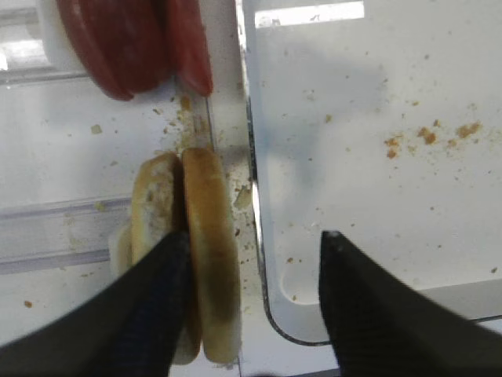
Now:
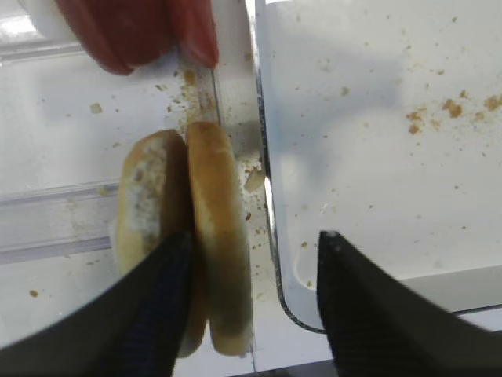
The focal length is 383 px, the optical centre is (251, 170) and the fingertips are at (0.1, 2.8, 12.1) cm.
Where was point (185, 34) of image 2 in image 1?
[182, 66]
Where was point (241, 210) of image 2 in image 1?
[231, 225]
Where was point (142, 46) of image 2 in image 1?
[143, 76]
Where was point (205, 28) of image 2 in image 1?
[200, 62]
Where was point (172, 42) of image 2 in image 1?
[171, 73]
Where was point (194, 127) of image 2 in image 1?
[190, 153]
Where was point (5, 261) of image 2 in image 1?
[2, 273]
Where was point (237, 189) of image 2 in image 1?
[227, 206]
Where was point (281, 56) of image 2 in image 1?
[270, 87]
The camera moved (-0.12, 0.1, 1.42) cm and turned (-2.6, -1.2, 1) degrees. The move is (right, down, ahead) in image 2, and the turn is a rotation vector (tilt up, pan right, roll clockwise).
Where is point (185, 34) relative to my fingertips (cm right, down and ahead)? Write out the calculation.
Match in image 1: (182, 66)
Lens distortion: small
Corrected for the turn = (182, 66) rotated by (2.6, 1.2, -1) degrees = (187, 49)
Parallax in y = 49 - 34 = 15 px
Pixels from centre = 49 - 170 = -121 px
Depth = (focal length * move down - pixels from centre * move ahead) / parallax = (383 * 0.1 - (-121) * 1.42) / 15 = (38.3 - (-171.82)) / 15 = 210.12 / 15 = 14.0 cm
Right of the camera = (x - centre x) * depth / focal length = (185 - 251) * 14.0 / 383 = -2.4 cm
Down from the camera = (y - centre y) * depth / focal length = (34 - 170) * 14.0 / 383 = -5.0 cm
From the fingertips = (right, down, depth) - fingertips = (-2.4, -5.0, 14.0) - (0.1, 2.8, 12.1) = (-2.5, -7.8, 1.9) cm
Is that point where the fingertips would close? no
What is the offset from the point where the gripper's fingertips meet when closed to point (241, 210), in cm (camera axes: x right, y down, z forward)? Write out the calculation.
Match in image 1: (231, 225)
Lens distortion: small
Corrected for the turn = (231, 225) rotated by (2.6, 1.2, -1) degrees = (240, 208)
Parallax in y = 208 - 210 = -2 px, too small to triangulate
Depth ≈ 11.8 cm
Right of the camera = (x - centre x) * depth / focal length = (241 - 251) * 11.8 / 383 = -0.3 cm
Down from the camera = (y - centre y) * depth / focal length = (210 - 170) * 11.8 / 383 = 1.2 cm
From the fingertips = (right, down, depth) - fingertips = (-0.3, 1.2, 11.8) - (0.1, 2.8, 12.1) = (-0.4, -1.6, -0.3) cm
Is that point where the fingertips would close? maybe
